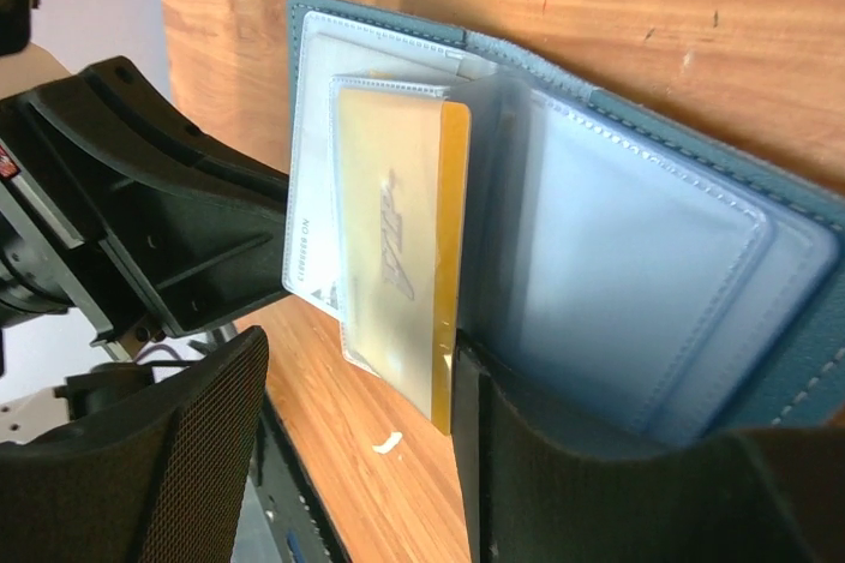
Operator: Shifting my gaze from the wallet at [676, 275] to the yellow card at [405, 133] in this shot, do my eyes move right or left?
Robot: Left
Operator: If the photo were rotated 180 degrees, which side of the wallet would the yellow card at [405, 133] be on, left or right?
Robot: Right
